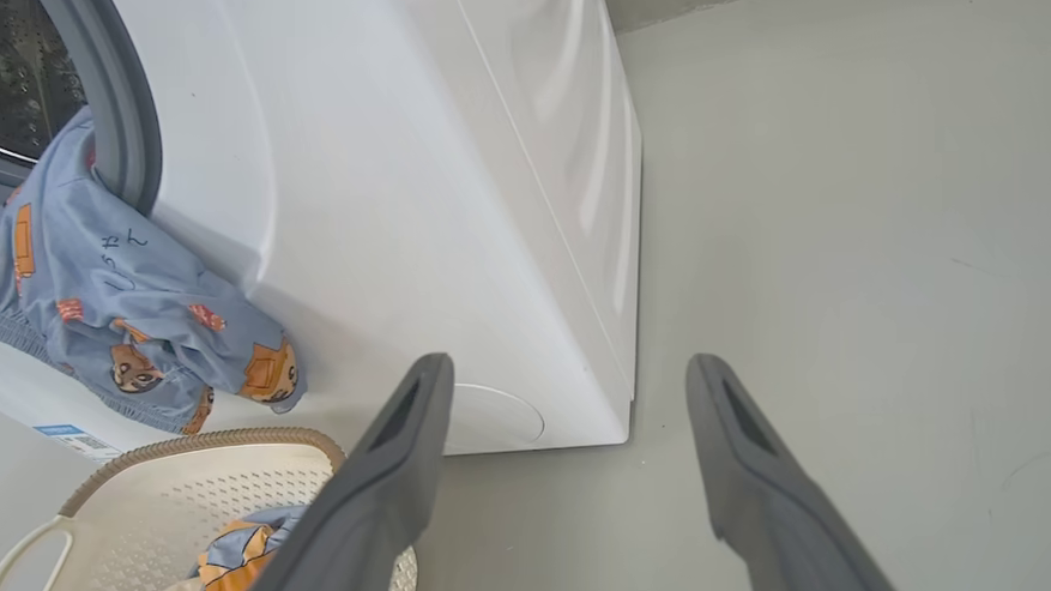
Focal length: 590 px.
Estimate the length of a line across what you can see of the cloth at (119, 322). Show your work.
Real size: about 17.2 cm
Endpoints: (11, 198), (203, 418)
Size in the image = sqrt((203 - 11)^2 + (418 - 198)^2) = 292 px
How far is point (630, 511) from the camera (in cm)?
43.5
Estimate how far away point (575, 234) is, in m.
0.380
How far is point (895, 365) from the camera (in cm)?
43.7
